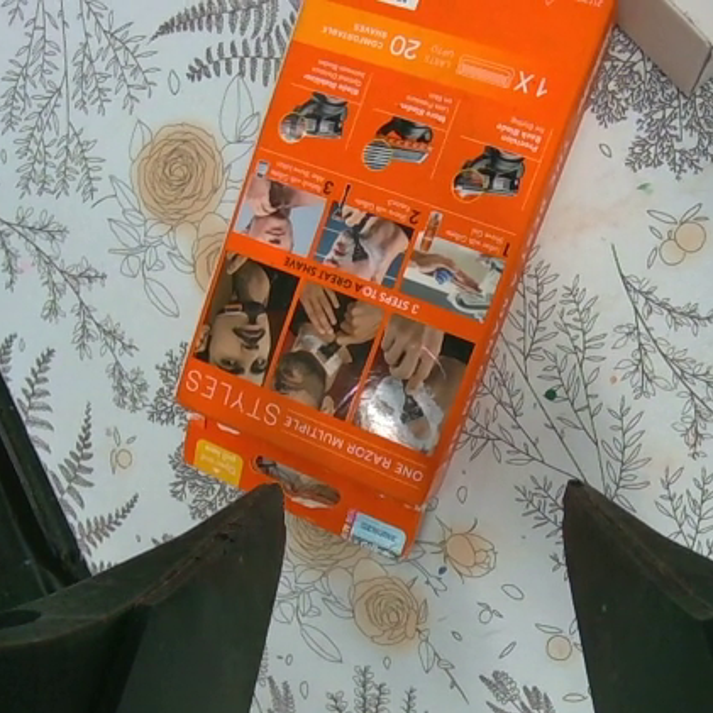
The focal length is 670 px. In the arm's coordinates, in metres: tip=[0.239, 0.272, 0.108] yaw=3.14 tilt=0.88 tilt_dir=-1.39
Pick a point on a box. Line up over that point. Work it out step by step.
Box: at (690, 38)
Going straight down, the gripper lands at: (481, 463)
Error right in the picture ≈ 0.067 m
Error up in the picture ≈ 0.127 m
Picture right, in the arm's axes = (cos(yaw), sin(yaw)) = (cos(3.14), sin(3.14)) = (-1.000, 0.002)
Picture up, in the arm's axes = (-sin(yaw), cos(yaw)) = (-0.002, -1.000)
Move = error right × picture right + error up × picture up = 0.067 × (-1.000, 0.002) + 0.127 × (-0.002, -1.000) = (-0.067, -0.127) m
Goal = tip + move = (0.239, 0.272) + (-0.067, -0.127) = (0.172, 0.145) m
Length of the move = √((-0.067)² + (-0.127)²) = 0.144 m
Lined up to begin with (within 0.02 m)? 0.144 ≥ 0.02, so no
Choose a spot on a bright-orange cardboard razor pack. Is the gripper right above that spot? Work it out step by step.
Bright-orange cardboard razor pack: at (422, 119)
Going straight down, the gripper lands at: (481, 463)
Error right in the picture ≈ -0.014 m
Error up in the picture ≈ 0.112 m
Picture right, in the arm's axes = (cos(yaw), sin(yaw)) = (cos(3.14), sin(3.14)) = (-1.000, 0.002)
Picture up, in the arm's axes = (-sin(yaw), cos(yaw)) = (-0.002, -1.000)
Move = error right × picture right + error up × picture up = -0.014 × (-1.000, 0.002) + 0.112 × (-0.002, -1.000) = (0.014, -0.112) m
Goal = tip + move = (0.239, 0.272) + (0.014, -0.112) = (0.253, 0.160) m
Length of the move = √(0.014² + (-0.112)²) = 0.113 m
Lined up (within 0.02 m)? 0.113 ≥ 0.02, so no
